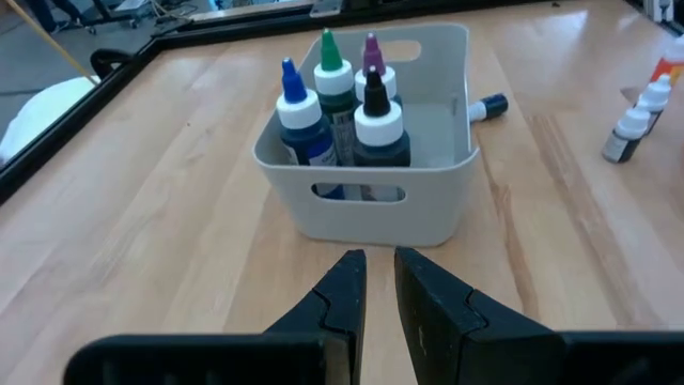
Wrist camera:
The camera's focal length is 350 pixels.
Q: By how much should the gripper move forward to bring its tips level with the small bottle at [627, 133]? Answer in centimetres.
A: 15.6
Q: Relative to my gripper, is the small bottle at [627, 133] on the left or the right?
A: right
